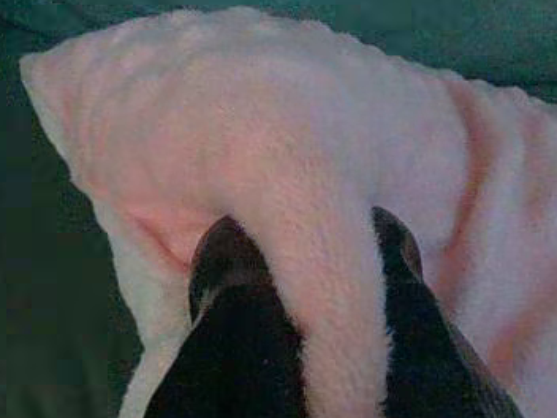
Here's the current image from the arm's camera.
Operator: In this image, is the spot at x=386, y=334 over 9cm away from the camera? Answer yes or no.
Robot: No
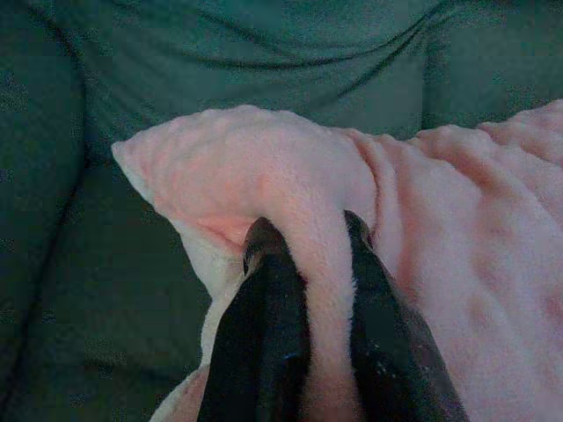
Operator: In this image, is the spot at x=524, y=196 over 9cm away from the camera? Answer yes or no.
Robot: Yes
